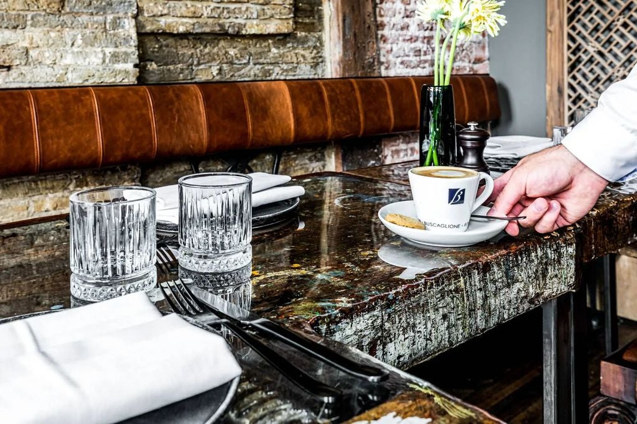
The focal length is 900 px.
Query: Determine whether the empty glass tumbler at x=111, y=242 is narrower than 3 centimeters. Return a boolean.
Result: False
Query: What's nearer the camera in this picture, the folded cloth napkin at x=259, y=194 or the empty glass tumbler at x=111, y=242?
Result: empty glass tumbler
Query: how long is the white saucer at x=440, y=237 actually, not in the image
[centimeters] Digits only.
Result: 13.4
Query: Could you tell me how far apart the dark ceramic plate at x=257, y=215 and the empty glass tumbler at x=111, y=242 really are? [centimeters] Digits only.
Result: 28.7
